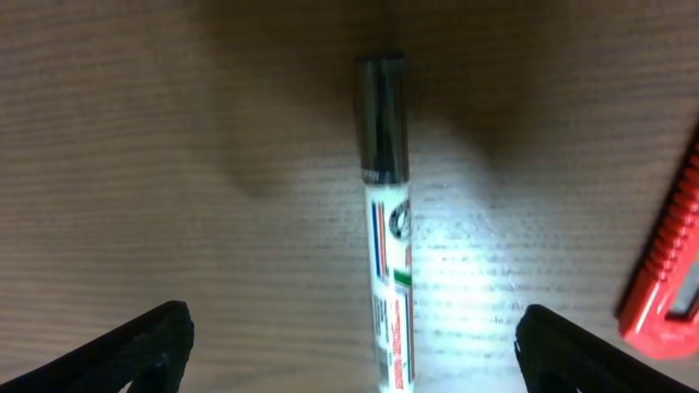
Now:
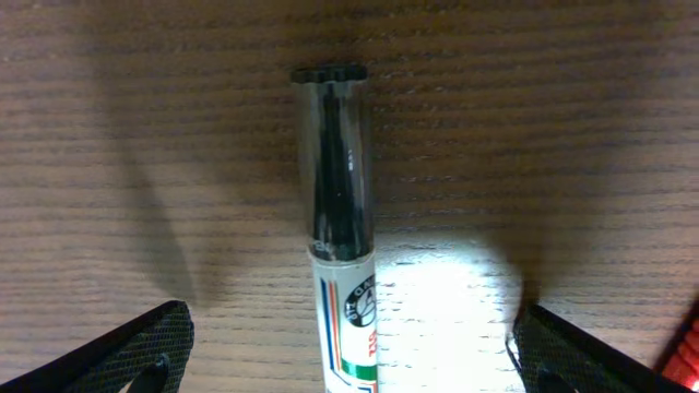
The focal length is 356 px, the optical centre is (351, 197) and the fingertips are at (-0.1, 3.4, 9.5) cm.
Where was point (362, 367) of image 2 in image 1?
[399, 273]
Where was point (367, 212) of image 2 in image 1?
[405, 148]
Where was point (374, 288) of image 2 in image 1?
[408, 209]
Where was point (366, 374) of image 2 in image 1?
[402, 280]
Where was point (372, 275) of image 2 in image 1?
[408, 199]
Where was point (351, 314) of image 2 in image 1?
[393, 228]
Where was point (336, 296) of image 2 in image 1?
[383, 213]
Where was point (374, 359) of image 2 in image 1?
[409, 268]
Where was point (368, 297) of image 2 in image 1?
[405, 215]
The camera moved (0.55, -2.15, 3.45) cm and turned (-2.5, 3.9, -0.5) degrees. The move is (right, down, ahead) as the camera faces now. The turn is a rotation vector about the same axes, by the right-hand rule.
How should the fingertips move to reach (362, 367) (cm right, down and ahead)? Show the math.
Same point in image 1: (399, 273)
Lens distortion: small
With the camera's turn undone = (399, 273) rotated by (2.5, -3.9, 0.5) degrees = (374, 257)
Shift in y = 257 - 367 = -110 px
Pixels from centre = 257 - 197 = 60 px
Depth = (focal length * move down - pixels from centre * move ahead) / shift = (356 * (-2.15) - 60 * 3.45) / (-110) = (-765.4 - 207) / (-110) = -972.4 / (-110) = 8.8 cm
Right of the camera = (x - centre x) * depth / focal length = (362 - 351) * 8.8 / 356 = 0.3 cm
Down from the camera = (y - centre y) * depth / focal length = (367 - 197) * 8.8 / 356 = 4.2 cm
Offset = (right, down, depth) - fingertips = (0.3, 4.2, 8.8) - (-0.1, 3.4, 9.5) = (0.4, 0.8, -0.7) cm
If I closed now, would that point be between the fingertips? yes
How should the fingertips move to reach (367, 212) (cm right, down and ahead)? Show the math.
Same point in image 1: (405, 148)
Lens distortion: small
With the camera's turn undone = (405, 148) rotated by (2.5, -3.9, 0.5) degrees = (381, 133)
Shift in y = 133 - 212 = -79 px
Pixels from centre = 133 - 197 = -64 px
Depth = (focal length * move down - pixels from centre * move ahead) / shift = (356 * (-2.15) - (-64) * 3.45) / (-79) = (-765.4 - (-220.8)) / (-79) = -544.6 / (-79) = 6.9 cm
Right of the camera = (x - centre x) * depth / focal length = (367 - 351) * 6.9 / 356 = 0.3 cm
Down from the camera = (y - centre y) * depth / focal length = (212 - 197) * 6.9 / 356 = 0.3 cm
Offset = (right, down, depth) - fingertips = (0.3, 0.3, 6.9) - (-0.1, 3.4, 9.5) = (0.4, -3.1, -2.6) cm
If I closed now, would that point be between the fingertips? no
